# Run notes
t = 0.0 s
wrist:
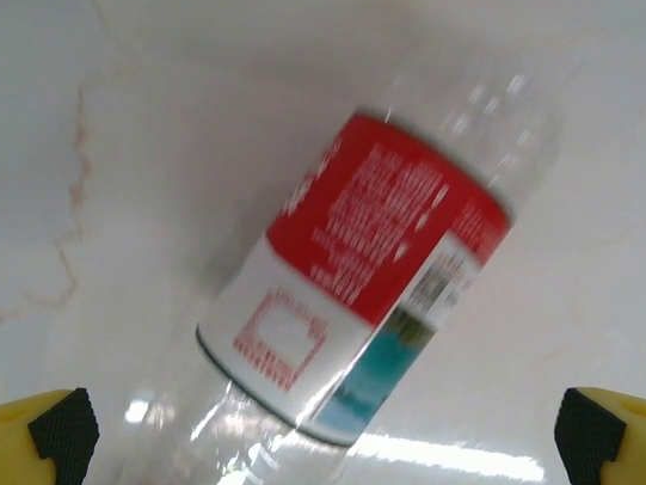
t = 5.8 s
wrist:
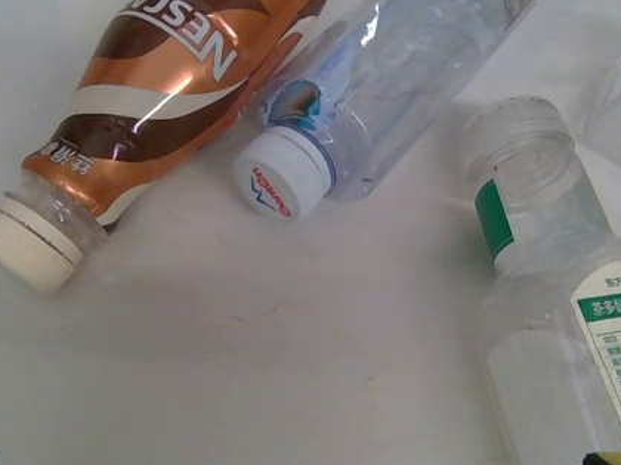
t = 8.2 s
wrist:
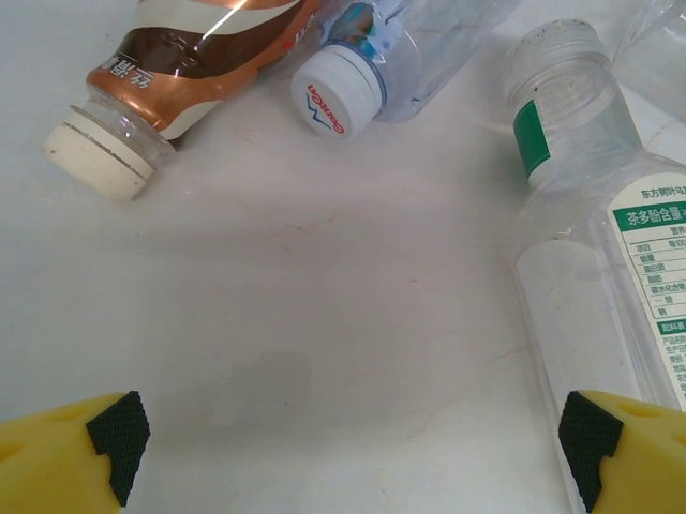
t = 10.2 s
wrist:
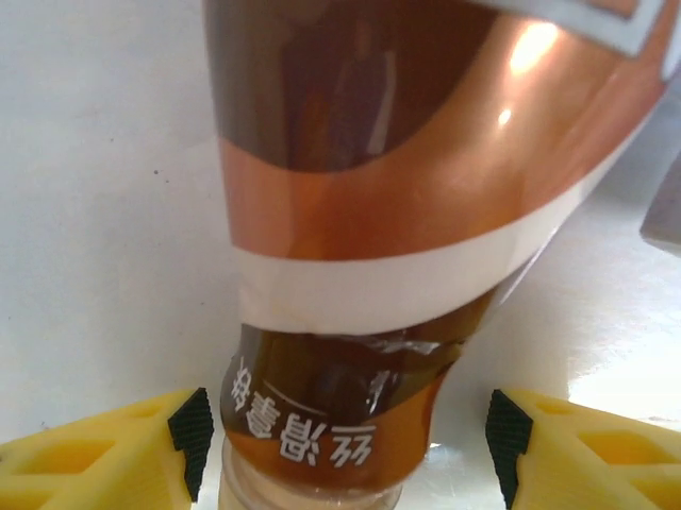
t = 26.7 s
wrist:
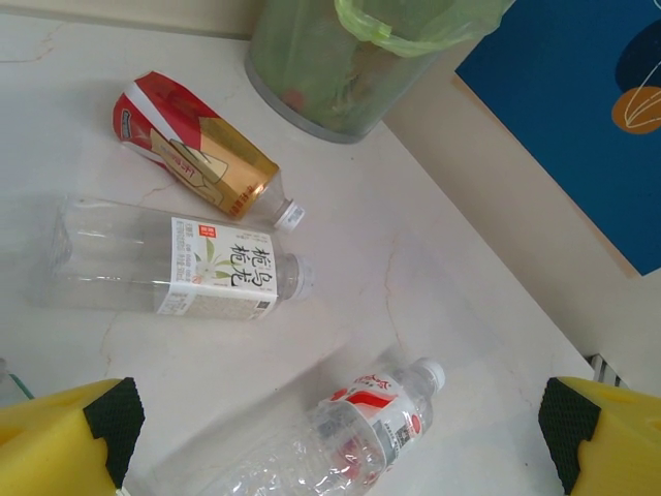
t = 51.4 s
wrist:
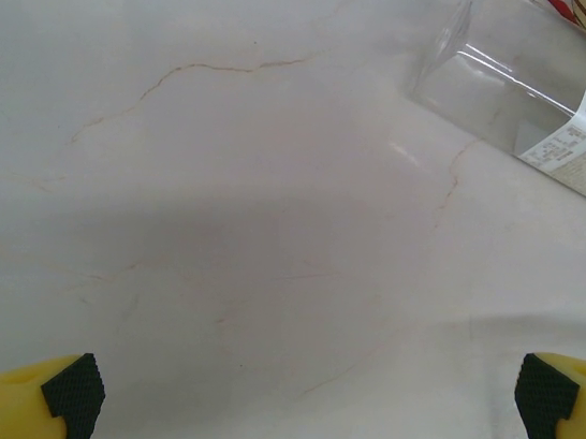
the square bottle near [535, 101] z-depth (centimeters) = 20.6
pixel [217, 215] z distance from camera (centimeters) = 19.0
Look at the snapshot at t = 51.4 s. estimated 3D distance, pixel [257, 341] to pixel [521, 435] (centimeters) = 12.4
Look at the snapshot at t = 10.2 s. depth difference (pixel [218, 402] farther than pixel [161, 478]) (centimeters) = 2.2
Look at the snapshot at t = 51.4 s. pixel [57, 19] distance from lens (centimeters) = 21.0
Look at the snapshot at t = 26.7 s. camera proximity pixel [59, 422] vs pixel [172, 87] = pixel [59, 422]
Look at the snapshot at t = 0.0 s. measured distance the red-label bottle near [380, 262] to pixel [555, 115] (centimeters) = 12.1
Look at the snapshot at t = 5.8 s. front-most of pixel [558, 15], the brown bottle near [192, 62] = brown bottle near [192, 62]
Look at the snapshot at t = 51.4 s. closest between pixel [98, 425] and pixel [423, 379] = pixel [98, 425]
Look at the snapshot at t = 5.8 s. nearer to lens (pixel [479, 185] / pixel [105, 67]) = pixel [105, 67]
